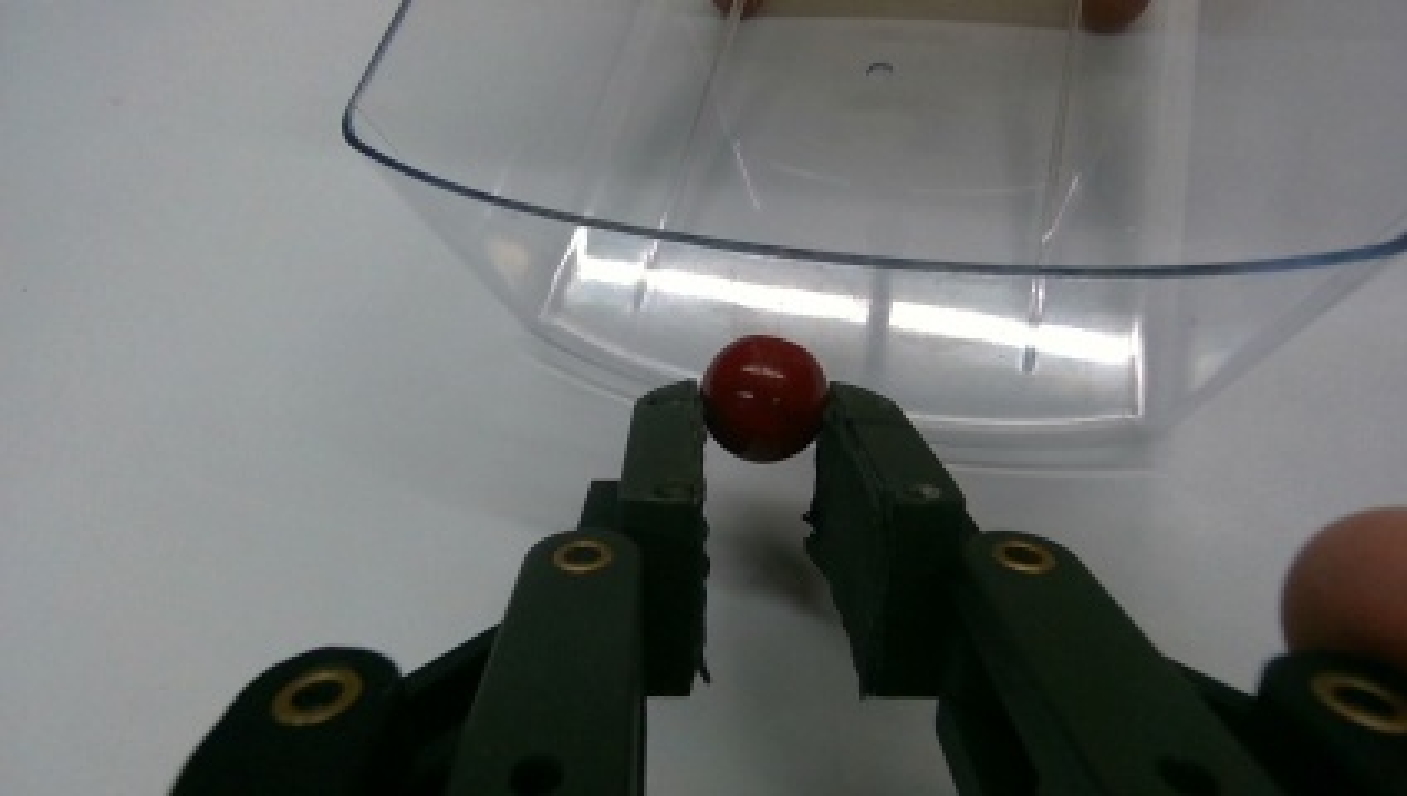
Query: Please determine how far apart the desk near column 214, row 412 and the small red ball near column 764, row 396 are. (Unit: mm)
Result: Approximately 132 mm.
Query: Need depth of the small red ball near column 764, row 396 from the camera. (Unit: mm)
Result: Approximately 89 mm.
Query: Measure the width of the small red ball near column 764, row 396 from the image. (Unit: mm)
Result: Approximately 15 mm.
